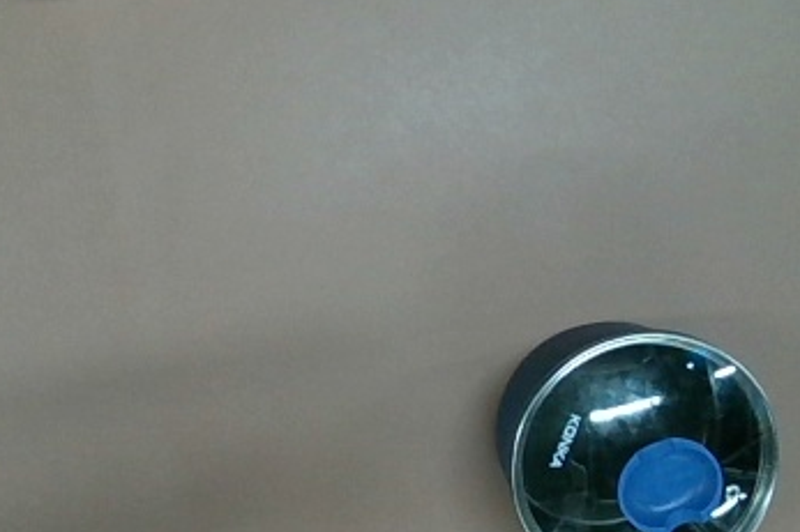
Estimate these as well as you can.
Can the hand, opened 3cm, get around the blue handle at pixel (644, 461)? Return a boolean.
False
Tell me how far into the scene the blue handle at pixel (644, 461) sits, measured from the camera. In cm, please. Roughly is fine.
54cm.
